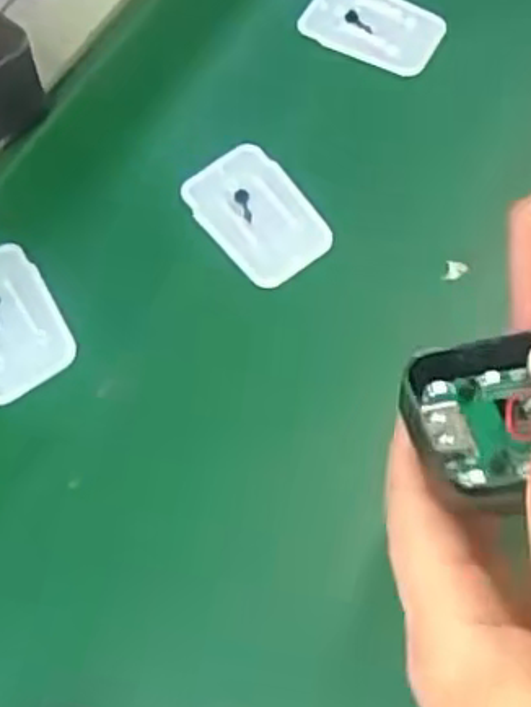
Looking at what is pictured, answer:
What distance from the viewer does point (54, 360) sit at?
1.370 ft

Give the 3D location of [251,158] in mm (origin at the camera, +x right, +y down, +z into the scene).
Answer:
(-7, -91, 441)

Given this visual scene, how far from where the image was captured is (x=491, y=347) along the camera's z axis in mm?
251

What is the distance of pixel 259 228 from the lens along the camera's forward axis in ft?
1.409

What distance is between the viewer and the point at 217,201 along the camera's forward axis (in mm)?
436

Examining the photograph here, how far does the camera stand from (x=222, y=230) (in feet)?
1.415

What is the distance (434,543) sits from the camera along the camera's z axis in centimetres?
23.4

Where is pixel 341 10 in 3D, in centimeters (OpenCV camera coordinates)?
(3.9, -17.6, 47.3)

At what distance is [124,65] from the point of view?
48.5 centimetres

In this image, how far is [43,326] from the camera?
423 millimetres

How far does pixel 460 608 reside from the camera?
22.1 cm

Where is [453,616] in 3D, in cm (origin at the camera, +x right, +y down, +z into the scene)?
(4.2, 5.7, 21.9)
